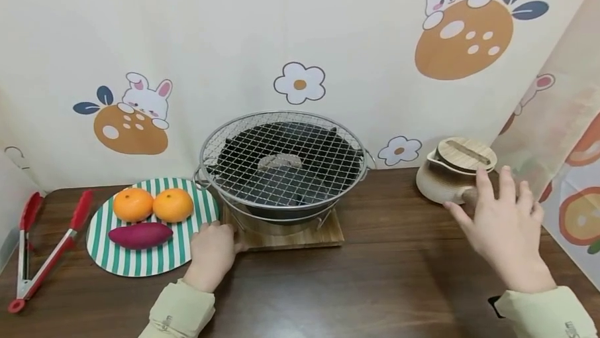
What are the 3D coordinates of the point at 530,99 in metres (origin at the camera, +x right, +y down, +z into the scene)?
(0.408, -0.135, 0.615)

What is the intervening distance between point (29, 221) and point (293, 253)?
50.4 centimetres

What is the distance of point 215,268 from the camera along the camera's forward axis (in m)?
0.40

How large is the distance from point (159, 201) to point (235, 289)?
0.743 ft

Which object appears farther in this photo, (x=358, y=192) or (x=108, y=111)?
(x=358, y=192)

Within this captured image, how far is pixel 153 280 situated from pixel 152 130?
0.30 m

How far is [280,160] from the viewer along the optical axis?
48.8 cm

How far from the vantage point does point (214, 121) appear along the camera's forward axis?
1.869 ft

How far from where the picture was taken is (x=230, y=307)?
1.527ft

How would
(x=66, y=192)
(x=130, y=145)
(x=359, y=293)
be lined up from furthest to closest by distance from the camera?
1. (x=66, y=192)
2. (x=130, y=145)
3. (x=359, y=293)

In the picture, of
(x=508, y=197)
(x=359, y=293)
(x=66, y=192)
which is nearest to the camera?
(x=508, y=197)

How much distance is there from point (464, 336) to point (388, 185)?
0.33 m

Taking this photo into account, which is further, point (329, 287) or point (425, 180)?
point (425, 180)

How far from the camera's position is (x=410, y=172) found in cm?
72.9

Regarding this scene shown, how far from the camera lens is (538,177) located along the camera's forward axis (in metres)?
0.64

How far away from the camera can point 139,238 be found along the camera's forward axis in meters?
0.50

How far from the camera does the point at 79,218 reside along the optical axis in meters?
0.52

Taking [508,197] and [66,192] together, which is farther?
[66,192]

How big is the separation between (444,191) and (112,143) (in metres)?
0.64

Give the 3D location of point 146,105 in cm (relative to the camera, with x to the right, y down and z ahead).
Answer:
(-25.5, -11.8, 49.2)

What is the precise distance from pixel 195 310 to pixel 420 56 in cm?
53.8

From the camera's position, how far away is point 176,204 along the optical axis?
21.69 inches

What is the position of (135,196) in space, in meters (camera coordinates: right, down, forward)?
(-0.308, 0.057, 0.543)
